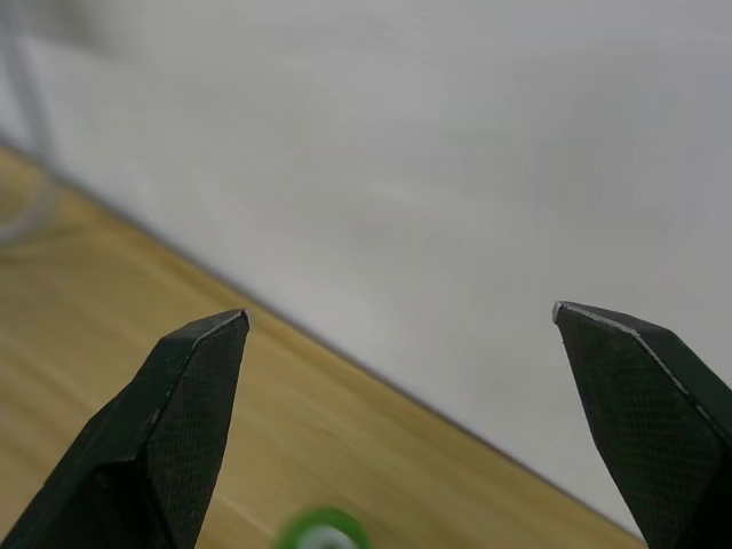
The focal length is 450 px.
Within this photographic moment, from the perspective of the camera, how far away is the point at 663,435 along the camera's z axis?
0.067m

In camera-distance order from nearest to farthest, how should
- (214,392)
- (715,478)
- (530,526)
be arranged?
(715,478) → (214,392) → (530,526)

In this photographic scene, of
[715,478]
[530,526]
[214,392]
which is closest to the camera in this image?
[715,478]

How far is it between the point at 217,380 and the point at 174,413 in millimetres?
18

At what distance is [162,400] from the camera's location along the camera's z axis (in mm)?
64

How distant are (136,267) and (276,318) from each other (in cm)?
12.4

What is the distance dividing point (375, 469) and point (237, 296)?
171 millimetres

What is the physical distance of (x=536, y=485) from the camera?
295 mm

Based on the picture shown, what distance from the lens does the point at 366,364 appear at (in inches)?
13.60

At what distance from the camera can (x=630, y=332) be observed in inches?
2.96

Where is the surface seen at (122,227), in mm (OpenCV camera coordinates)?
(-208, -43, 382)

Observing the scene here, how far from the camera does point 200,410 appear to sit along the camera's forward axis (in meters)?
0.074

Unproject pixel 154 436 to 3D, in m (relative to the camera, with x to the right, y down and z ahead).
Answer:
(-0.028, 0.022, 0.060)

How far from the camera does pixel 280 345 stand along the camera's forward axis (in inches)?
13.42

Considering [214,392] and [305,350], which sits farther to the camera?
[305,350]

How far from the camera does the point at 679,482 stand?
65 millimetres

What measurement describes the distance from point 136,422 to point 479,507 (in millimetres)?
281

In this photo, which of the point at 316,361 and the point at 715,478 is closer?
the point at 715,478

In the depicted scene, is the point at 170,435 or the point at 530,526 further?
the point at 530,526

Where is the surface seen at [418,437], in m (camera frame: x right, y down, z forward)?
(0.037, 0.112, 0.310)

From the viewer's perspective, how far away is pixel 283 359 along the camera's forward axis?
335mm

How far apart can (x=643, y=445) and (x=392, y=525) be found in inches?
9.44
